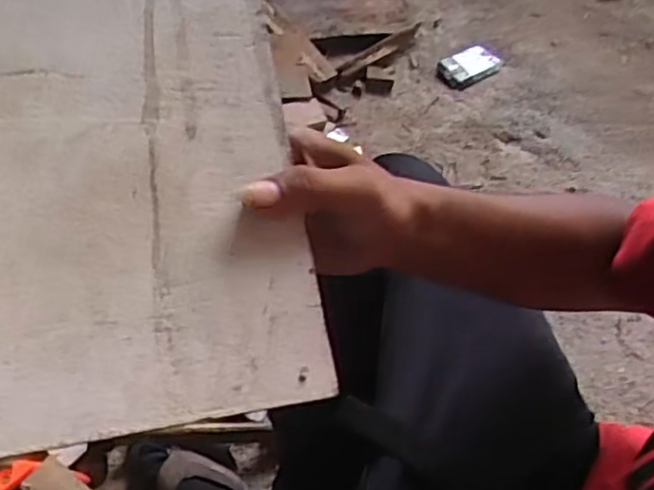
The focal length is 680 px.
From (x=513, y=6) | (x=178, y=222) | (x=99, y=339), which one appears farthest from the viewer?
(x=513, y=6)

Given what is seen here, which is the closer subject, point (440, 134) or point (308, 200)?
point (308, 200)

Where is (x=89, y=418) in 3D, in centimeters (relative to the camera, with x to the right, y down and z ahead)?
(-8.9, 6.5, 25.5)

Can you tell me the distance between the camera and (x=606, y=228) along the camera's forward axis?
0.47 m

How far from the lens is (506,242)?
16.91 inches

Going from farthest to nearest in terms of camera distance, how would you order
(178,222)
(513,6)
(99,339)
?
(513,6), (178,222), (99,339)

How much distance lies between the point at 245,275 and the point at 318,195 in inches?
1.93

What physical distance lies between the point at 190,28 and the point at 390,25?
104.7 cm

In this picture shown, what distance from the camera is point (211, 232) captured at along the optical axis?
0.30m

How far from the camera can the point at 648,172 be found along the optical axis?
1.17 metres

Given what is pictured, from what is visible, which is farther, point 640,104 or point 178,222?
point 640,104

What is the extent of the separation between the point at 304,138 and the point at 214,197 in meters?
0.06

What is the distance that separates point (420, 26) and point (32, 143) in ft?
3.81

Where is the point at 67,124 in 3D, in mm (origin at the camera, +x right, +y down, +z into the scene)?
(-111, -51, 291)

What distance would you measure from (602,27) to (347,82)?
0.58m

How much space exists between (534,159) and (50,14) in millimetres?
1006

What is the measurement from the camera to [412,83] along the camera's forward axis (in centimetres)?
126.2

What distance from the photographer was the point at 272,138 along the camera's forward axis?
32.2 cm

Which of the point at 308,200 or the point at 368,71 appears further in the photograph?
the point at 368,71

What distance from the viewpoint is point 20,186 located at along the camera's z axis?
276 millimetres

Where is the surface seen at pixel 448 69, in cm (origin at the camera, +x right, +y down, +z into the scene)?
(22.5, -32.6, 126.6)

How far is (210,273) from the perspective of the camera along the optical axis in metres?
0.29

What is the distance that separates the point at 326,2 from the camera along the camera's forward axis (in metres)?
1.29
